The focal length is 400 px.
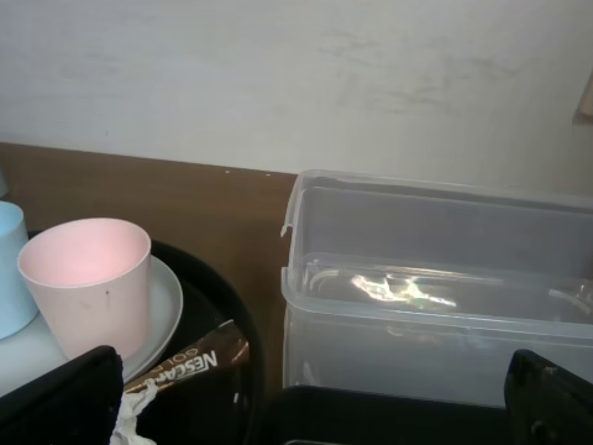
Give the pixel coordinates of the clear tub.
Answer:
(476, 308)

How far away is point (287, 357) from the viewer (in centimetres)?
27.8

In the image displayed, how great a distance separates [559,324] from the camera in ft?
0.756

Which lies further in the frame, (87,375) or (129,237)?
(129,237)

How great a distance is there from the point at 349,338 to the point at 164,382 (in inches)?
5.03

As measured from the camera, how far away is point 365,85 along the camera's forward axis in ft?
1.864

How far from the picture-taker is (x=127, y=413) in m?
0.246

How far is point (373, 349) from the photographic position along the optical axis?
252 mm

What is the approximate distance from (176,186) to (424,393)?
42.8 cm

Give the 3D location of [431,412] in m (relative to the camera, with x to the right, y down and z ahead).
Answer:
(0.084, 0.117, 0.243)

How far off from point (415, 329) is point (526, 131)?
48.4cm

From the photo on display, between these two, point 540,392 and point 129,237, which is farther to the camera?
point 129,237

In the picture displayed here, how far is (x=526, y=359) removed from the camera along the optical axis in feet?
0.280

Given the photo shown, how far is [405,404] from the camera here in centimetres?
24.3

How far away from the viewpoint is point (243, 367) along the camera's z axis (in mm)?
293

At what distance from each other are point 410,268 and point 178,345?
0.245 meters

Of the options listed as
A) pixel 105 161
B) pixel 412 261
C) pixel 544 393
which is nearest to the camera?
pixel 544 393

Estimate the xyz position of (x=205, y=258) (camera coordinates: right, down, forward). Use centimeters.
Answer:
(-9.4, 3.8, 42.4)
